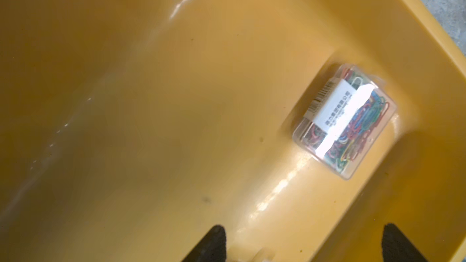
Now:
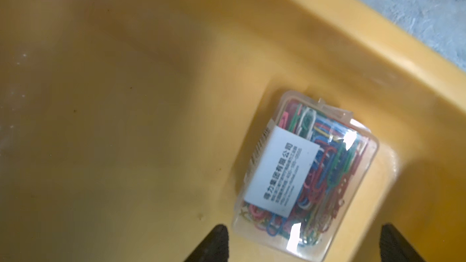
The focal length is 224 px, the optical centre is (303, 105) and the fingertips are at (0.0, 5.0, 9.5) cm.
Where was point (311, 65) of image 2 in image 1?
[363, 50]
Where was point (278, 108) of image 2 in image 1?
[339, 71]
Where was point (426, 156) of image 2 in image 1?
[418, 128]
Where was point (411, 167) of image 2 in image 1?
[407, 135]
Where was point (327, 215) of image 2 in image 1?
[356, 150]
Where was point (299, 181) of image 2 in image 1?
[346, 120]
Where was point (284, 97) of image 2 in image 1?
[343, 66]
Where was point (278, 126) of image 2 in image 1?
[343, 79]
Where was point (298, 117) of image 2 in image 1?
[354, 78]
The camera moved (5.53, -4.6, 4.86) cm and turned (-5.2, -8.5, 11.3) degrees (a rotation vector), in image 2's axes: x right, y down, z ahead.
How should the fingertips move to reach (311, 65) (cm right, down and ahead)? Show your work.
Match in image 1: (363, 50)
Lens distortion: small
Without the rotation = (363, 50) rotated by (5.2, 8.5, -11.3) degrees = (387, 9)
Shift in x = 387 - 311 = 76 px
Pixels from centre = 387 - 303 = 84 px
Depth = (focal length * move right - pixels from centre * move ahead) / shift = (224 * 5.53 - 84 * 4.86) / 76 = (1238.72 - 408.24) / 76 = 830.48 / 76 = 10.9 cm
Right of the camera = (x - centre x) * depth / focal length = (311 - 303) * 10.9 / 224 = 0.4 cm
Down from the camera = (y - centre y) * depth / focal length = (65 - 105) * 10.9 / 224 = -1.9 cm
Offset = (right, down, depth) - fingertips = (0.4, -1.9, 10.9) - (0.0, 5.0, 9.5) = (0.4, -6.9, 1.4) cm
Between the fingers? no
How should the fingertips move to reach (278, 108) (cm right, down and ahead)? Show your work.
Match in image 1: (339, 71)
Lens distortion: small
Without the rotation = (339, 71) rotated by (5.2, 8.5, -11.3) degrees = (365, 38)
Shift in x = 365 - 278 = 87 px
Pixels from centre = 365 - 303 = 62 px
Depth = (focal length * move right - pixels from centre * move ahead) / shift = (224 * 5.53 - 62 * 4.86) / 87 = (1238.72 - 301.32) / 87 = 937.4 / 87 = 10.8 cm
Right of the camera = (x - centre x) * depth / focal length = (278 - 303) * 10.8 / 224 = -1.2 cm
Down from the camera = (y - centre y) * depth / focal length = (108 - 105) * 10.8 / 224 = 0.1 cm
Offset = (right, down, depth) - fingertips = (-1.2, 0.1, 10.8) - (0.0, 5.0, 9.5) = (-1.2, -4.9, 1.3) cm
Between the fingers? no
